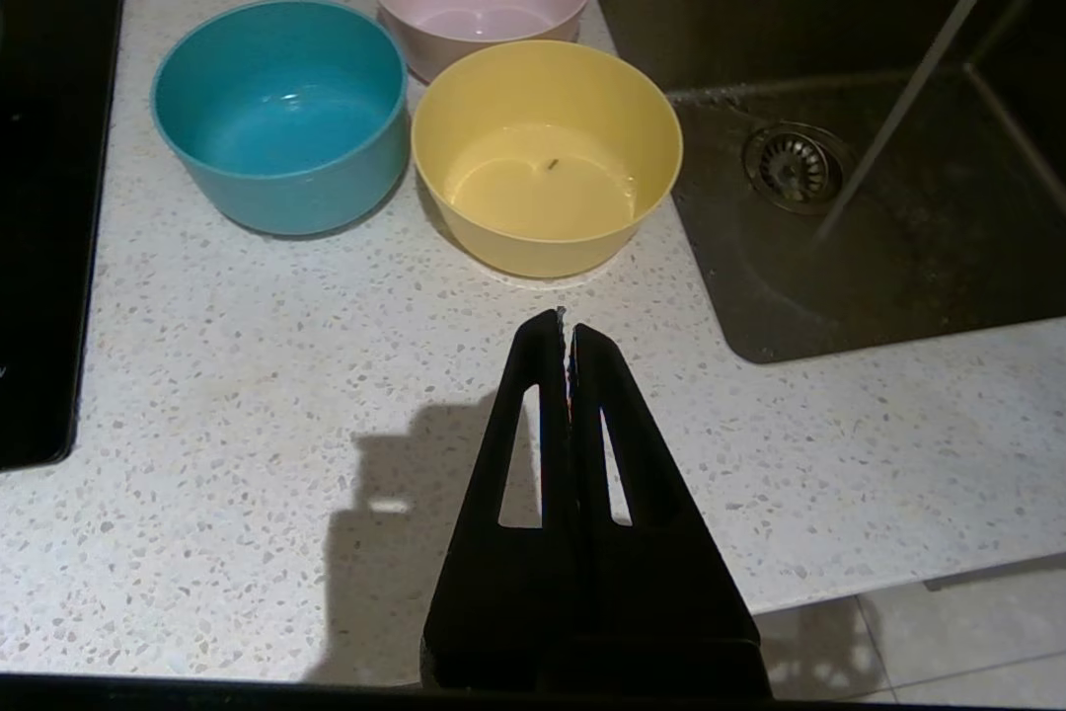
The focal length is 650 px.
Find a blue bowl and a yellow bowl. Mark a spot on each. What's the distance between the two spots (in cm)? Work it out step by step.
Blue bowl: at (282, 80), depth ~ 33.7 cm
Yellow bowl: at (546, 126), depth ~ 34.3 cm
Gap in the image plane ~ 14.1 cm
Depth gap = 34.3 - 33.7 = 0.6 cm
Straight-line distance = sqrt(gap in the image plane**2 + depth gap**2) = sqrt(14.1**2 + 0.6**2) = 14.1 cm
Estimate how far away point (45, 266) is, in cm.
30.1
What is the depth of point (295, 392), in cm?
28.7
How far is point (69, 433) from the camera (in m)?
0.27
